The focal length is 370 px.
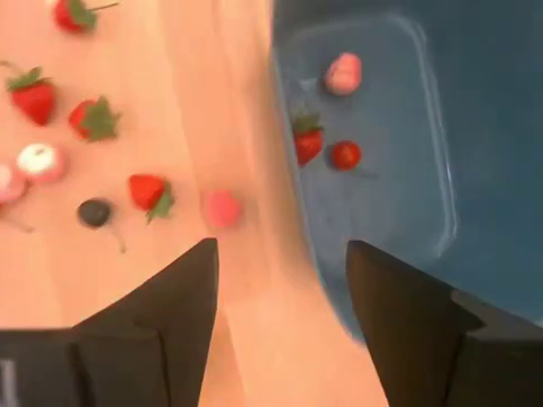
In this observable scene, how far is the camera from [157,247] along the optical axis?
0.320 meters

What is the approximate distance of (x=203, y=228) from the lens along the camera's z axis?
1.075ft

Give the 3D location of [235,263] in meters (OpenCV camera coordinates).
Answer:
(-0.033, 0.055, 0.336)

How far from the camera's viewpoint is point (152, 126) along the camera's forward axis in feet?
1.027

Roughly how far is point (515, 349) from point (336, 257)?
0.990 ft

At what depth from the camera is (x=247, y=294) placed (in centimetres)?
33.9

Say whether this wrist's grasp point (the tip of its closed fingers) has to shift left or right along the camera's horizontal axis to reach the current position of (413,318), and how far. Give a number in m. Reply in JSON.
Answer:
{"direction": "right", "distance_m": 0.026}

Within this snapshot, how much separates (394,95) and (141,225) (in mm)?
263

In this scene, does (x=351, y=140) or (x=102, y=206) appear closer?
(x=102, y=206)

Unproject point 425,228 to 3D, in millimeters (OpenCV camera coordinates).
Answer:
(150, 25, 369)

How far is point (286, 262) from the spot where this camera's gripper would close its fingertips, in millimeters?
239

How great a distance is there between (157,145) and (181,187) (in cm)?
4.2

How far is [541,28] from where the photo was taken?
10.29 inches

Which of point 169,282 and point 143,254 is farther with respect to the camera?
point 143,254

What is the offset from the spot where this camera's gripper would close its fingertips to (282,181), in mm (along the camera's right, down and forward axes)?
(7, -38, 230)

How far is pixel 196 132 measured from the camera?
0.321 metres

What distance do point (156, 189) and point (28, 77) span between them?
12.9cm

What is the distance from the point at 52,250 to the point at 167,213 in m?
0.104

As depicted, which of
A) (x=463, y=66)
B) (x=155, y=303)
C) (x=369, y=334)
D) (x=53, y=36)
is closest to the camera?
(x=155, y=303)

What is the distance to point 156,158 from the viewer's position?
0.315 m

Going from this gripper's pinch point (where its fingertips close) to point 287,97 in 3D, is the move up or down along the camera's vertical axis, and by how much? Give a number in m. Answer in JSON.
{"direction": "up", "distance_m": 0.113}

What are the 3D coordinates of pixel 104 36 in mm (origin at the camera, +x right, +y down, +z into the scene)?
(-143, -143, 300)

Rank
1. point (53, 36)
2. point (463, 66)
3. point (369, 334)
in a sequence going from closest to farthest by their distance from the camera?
point (369, 334) < point (53, 36) < point (463, 66)

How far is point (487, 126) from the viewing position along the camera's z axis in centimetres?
31.9

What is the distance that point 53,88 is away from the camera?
294mm

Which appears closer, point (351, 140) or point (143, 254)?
point (143, 254)

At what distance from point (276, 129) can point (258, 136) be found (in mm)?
18
